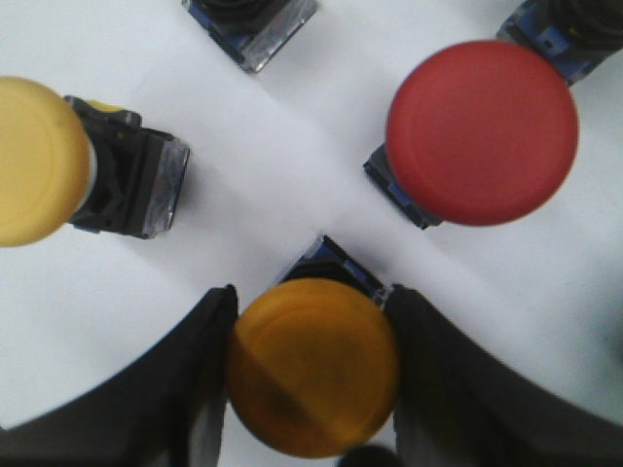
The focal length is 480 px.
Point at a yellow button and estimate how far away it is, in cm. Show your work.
Position in the image: (313, 368)
Edges: (227, 361), (399, 374)
Apparent size = sqrt((399 - 227)^2 + (374 - 361)^2) = 172 px
True size ≈ 3.8 cm
Depth = focal length * true size / apparent size = 480 * 3.8 / 172 = 10.6 cm
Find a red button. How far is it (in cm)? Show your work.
Position in the image: (482, 131)
Edges: (385, 133), (578, 133)
Apparent size = 578 - 385 = 193 px
True size ≈ 3.8 cm
Depth = focal length * true size / apparent size = 480 * 3.8 / 193 = 9.5 cm
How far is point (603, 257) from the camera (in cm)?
16.7
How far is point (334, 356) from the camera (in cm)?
10.1
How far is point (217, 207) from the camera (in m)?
0.178
